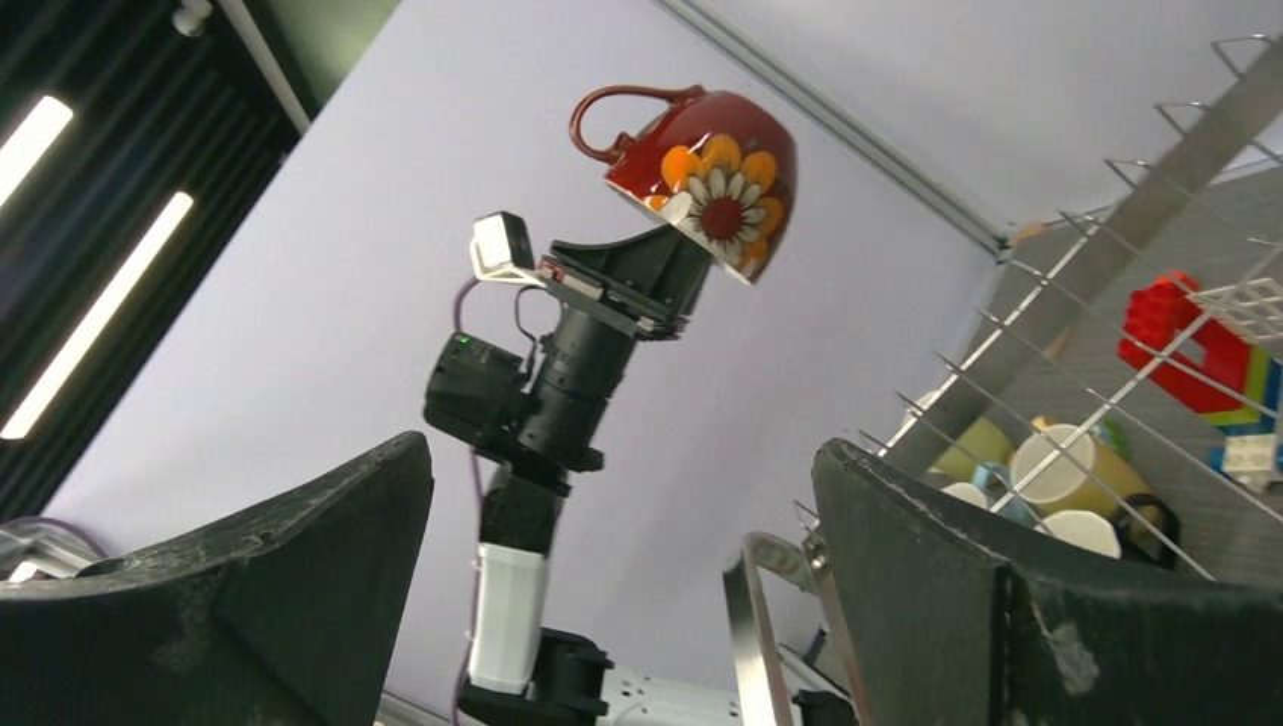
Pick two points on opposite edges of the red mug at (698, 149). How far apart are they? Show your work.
Actual span ≈ 8.1 cm
Edge pixels: (652, 214), (738, 95)
Apparent span = √((738 - 652)² + (214 - 95)²) = 147 px
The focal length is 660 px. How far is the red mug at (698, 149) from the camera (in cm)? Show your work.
Depth = focal length · actual span / apparent span = 660 · 8.1 / 147 = 36.4 cm
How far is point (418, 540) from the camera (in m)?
0.14
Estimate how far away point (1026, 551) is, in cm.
8.1
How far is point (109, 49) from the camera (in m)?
1.82
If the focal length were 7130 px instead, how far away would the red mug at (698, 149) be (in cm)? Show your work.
Depth = focal length · actual span / apparent span = 7130 · 8.1 / 147 = 392.9 cm
